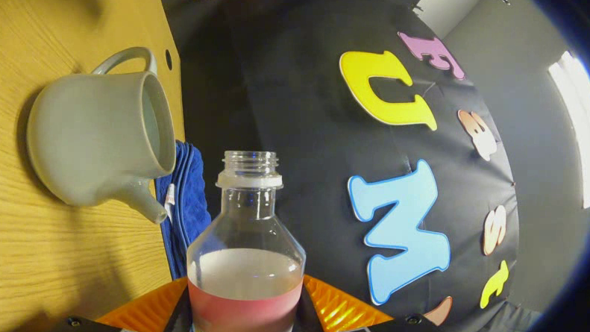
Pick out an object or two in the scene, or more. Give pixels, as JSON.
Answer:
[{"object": "clear water bottle", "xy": [246, 268]}]

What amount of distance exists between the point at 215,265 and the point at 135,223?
0.139 meters

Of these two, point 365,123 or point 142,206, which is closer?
point 142,206

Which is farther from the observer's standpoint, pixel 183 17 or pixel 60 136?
pixel 183 17

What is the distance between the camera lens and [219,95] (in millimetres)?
532

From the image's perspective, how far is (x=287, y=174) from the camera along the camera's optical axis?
1.719ft

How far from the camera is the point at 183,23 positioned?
1.821 feet

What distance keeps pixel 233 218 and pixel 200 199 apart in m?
0.276

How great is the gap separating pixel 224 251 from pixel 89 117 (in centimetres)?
9.2

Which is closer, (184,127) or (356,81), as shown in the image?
(184,127)

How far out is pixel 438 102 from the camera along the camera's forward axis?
74.9cm

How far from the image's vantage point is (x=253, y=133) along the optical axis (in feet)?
1.747

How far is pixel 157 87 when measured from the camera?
11.6cm

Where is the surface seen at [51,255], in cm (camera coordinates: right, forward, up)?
(-11.1, 5.9, -5.0)

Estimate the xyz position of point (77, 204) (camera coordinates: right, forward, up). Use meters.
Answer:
(-0.102, 0.077, -0.022)

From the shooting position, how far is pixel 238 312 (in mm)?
88

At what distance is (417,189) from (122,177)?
659mm

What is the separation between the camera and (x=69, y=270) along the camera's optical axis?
2.69 inches
